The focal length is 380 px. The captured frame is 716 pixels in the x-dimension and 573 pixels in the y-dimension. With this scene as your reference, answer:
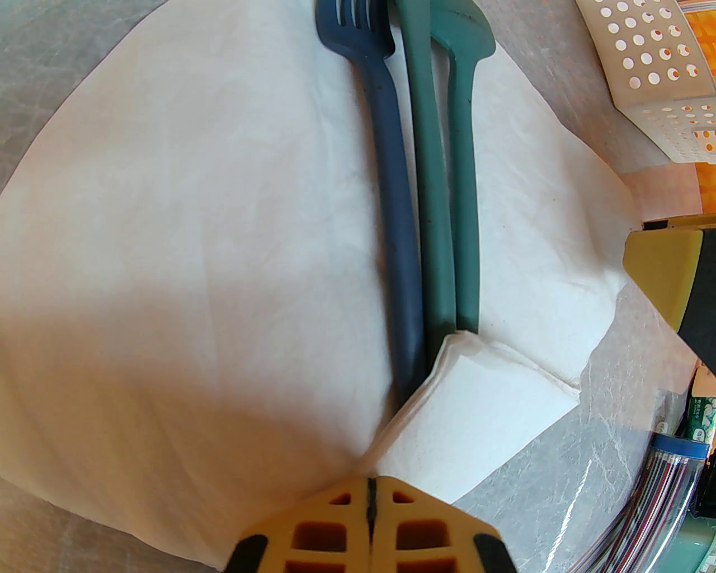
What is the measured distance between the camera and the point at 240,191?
0.073 m

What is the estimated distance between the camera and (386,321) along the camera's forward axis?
91 millimetres

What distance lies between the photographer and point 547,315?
0.126 m

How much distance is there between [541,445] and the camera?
13.5 cm

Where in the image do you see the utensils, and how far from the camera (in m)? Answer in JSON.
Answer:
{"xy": [430, 185], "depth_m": 0.088}

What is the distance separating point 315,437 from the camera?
0.084 m

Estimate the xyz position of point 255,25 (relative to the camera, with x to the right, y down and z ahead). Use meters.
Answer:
(-0.027, -0.068, 0.070)

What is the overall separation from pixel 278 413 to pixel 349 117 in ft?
0.235

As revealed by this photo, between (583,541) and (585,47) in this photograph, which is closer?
(585,47)

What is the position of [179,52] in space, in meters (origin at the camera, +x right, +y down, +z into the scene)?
(-0.042, -0.057, 0.063)

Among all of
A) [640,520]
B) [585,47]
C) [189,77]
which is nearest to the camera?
[189,77]

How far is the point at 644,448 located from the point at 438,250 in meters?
0.312

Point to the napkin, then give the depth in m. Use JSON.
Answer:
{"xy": [196, 223], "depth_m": 0.069}

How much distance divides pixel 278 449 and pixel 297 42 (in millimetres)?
99

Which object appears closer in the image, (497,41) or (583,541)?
(497,41)

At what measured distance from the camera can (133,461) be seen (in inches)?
2.49

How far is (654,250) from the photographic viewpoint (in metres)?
0.099

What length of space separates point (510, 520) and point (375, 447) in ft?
0.302

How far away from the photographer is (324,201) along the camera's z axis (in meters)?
0.082
